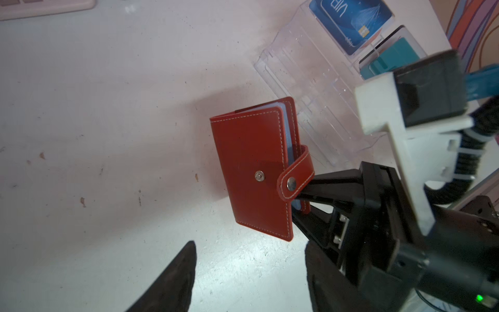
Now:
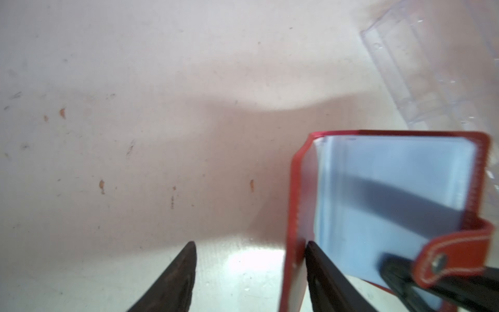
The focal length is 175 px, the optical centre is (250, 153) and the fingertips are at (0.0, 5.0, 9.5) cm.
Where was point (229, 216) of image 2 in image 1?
[183, 201]
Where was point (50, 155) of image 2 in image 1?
[36, 188]
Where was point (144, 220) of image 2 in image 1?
[120, 218]
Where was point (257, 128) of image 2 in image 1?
[194, 139]
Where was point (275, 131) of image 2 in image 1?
[206, 138]
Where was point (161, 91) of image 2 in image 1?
[119, 126]
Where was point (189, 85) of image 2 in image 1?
[139, 119]
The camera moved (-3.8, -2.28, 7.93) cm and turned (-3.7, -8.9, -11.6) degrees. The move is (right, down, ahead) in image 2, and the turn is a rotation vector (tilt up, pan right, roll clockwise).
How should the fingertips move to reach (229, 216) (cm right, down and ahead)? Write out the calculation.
In image 1: (183, 201)
Lens distortion: small
Corrected for the turn = (183, 201) rotated by (3.7, 8.9, 11.6) degrees = (207, 176)
Disparity in y = 176 - 216 = -40 px
Pixels from centre = 176 - 153 = 23 px
Depth = (focal length · move down - pixels from centre · move ahead) / disparity = (175 · (-2.28) - 23 · 7.93) / (-40) = (-399 - 182.39) / (-40) = -581.39 / (-40) = 14.5 cm
Right of the camera ≈ -1.8 cm
Down from the camera ≈ 4.9 cm
Offset = (right, down, depth) - fingertips = (-1.8, 4.9, 14.5) - (0.0, 5.0, 9.5) = (-1.8, -0.1, 5.0) cm
If I closed now, would that point be between the fingertips? no
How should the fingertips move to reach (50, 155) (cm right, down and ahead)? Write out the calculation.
In image 1: (36, 188)
Lens distortion: small
Corrected for the turn = (36, 188) rotated by (3.7, 8.9, 11.6) degrees = (93, 138)
Disparity in x = 93 - 50 = 43 px
Pixels from centre = 93 - 250 = -157 px
Depth = (focal length · move right - pixels from centre · move ahead) / disparity = (175 · (-3.8) - (-157) · 7.93) / 43 = (-665 - (-1245.01)) / 43 = 580.01 / 43 = 13.5 cm
Right of the camera = (x - centre x) · depth / focal length = (50 - 250) · 13.5 / 175 = -15.4 cm
Down from the camera = (y - centre y) · depth / focal length = (155 - 153) · 13.5 / 175 = 0.2 cm
Offset = (right, down, depth) - fingertips = (-15.4, 0.2, 13.5) - (0.0, 5.0, 9.5) = (-15.4, -4.8, 4.0) cm
If I closed now, would that point be between the fingertips? no
